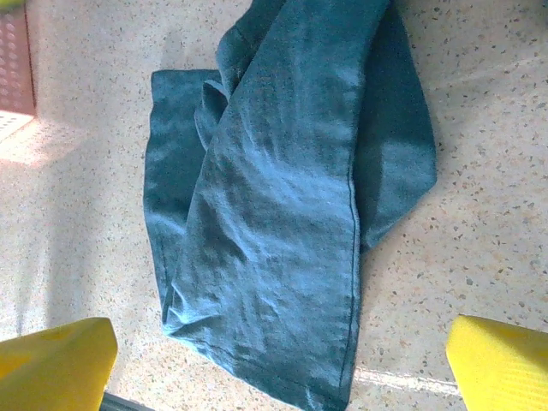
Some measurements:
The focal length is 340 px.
How far does the arm still need to advance before the fingertips are even with the blue cloth at (x=289, y=153)? 12.7 cm
How far is the blue cloth at (x=289, y=153) displaced sideways from the gripper fingers? 0.7 cm right
In its own camera frame, must the tool tip rise or drop to point straight at the blue cloth at (x=289, y=153)? up
